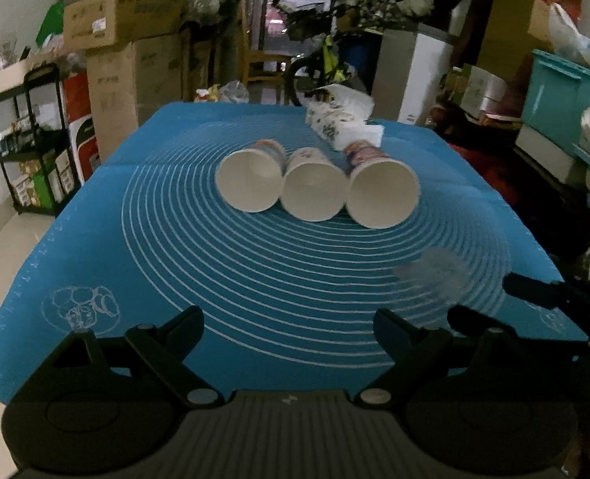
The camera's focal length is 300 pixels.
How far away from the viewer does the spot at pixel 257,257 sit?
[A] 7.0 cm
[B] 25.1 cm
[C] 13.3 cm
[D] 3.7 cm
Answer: B
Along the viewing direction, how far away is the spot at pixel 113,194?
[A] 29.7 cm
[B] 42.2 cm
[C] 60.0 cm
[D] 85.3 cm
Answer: A
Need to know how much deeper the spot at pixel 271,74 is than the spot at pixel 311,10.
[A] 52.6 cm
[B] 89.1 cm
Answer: B
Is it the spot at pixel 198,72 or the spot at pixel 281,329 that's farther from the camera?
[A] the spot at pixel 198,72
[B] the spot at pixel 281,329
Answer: A
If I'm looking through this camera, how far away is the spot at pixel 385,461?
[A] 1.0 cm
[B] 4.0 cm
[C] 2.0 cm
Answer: B
